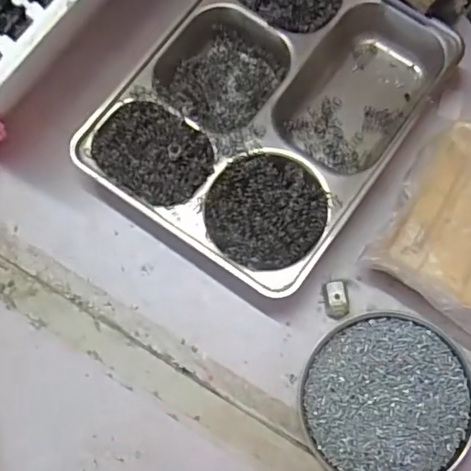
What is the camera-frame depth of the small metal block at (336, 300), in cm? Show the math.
Opposite edges: (333, 280), (339, 320)
Real size across the line of sight: about 3.3 cm
Size in pixels = sqrt((339 - 333)^2 + (320 - 280)^2) = 40 px
Focal length: about 510 px
Distance from the camera = focal length * real size / size in pixels = 510 * 3.3 / 40 = 42.1 cm
